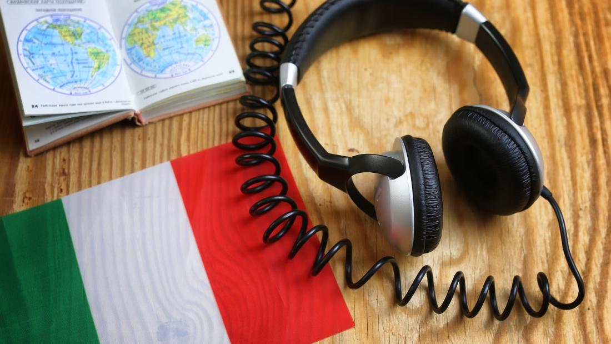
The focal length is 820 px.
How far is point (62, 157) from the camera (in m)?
0.64
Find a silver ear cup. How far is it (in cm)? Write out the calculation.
Location: (396, 204)
Opposite edges: (395, 140), (402, 253)
Apparent span = sqrt((402 - 395)^2 + (253 - 140)^2) = 113 px
True span: about 7.5 cm
Depth = focal length * true span / apparent span = 820 * 7.5 / 113 = 54.4 cm
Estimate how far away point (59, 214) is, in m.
0.62
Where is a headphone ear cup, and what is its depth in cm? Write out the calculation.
Location: (425, 196)
Opposite edges: (420, 139), (429, 251)
Apparent span = sqrt((429 - 420)^2 + (251 - 139)^2) = 112 px
True span: about 7.4 cm
Depth = focal length * true span / apparent span = 820 * 7.4 / 112 = 54.2 cm
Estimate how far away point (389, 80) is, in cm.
66.6
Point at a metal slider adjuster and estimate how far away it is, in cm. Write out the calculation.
Location: (470, 23)
Opposite edges: (465, 40), (474, 6)
Apparent span = sqrt((474 - 465)^2 + (40 - 6)^2) = 35 px
True span: about 2.7 cm
Depth = focal length * true span / apparent span = 820 * 2.7 / 35 = 63.3 cm
